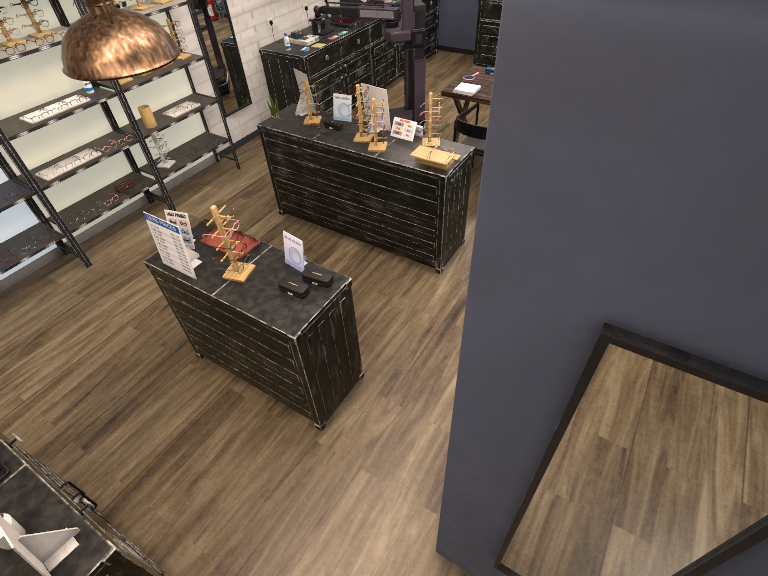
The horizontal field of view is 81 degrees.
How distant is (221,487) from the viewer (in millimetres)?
2518

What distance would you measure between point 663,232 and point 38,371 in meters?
3.814

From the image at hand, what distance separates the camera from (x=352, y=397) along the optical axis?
2886mm

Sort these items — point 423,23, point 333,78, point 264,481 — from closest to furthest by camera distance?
point 264,481, point 423,23, point 333,78

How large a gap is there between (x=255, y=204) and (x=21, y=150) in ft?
6.031

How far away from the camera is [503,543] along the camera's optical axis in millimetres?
1624

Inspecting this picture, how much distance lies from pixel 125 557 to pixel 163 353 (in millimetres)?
1839

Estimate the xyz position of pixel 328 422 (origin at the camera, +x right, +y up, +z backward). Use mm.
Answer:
(-340, -825, -2770)

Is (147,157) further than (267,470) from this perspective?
Yes

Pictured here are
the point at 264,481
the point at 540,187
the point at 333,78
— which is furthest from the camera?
the point at 333,78

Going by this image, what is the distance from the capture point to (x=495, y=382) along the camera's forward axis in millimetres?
1089

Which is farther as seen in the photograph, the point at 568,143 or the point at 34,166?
the point at 34,166

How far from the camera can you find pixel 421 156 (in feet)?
10.089

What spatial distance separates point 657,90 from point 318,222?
3.689 metres

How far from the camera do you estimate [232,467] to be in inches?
102.21

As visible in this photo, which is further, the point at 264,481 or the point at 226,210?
the point at 226,210

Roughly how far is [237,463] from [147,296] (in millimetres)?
1741

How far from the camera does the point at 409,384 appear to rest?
2.936 m

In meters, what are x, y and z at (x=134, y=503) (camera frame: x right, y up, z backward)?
(-1.369, -1.182, -2.477)

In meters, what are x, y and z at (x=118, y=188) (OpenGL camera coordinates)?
(-2.361, 0.885, -4.015)

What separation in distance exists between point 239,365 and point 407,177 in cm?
170.0

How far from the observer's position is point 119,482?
256.4 centimetres

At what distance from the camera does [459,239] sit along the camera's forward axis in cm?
377.1
